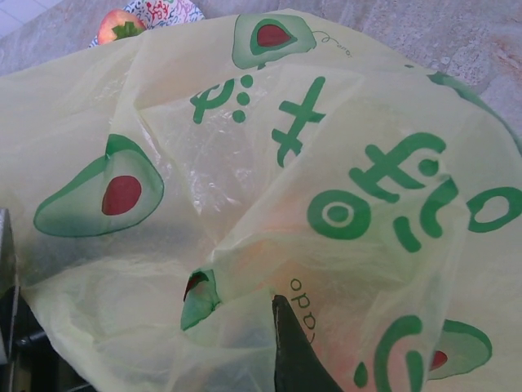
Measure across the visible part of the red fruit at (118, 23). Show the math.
True size ≈ 4.4 cm
Opposite edges: (99, 29), (138, 18)
Apparent size = √((138 - 99)² + (29 - 18)²) = 41 px
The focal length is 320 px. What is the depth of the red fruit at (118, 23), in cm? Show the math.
Distance from the camera = focal length · true size / apparent size = 320 · 4.4 / 41 = 34.3 cm
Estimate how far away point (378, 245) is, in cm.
13.8
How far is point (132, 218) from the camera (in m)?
0.189
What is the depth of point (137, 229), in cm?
18.6
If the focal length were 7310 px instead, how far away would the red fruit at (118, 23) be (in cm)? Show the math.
Distance from the camera = focal length · true size / apparent size = 7310 · 4.4 / 41 = 784.5 cm
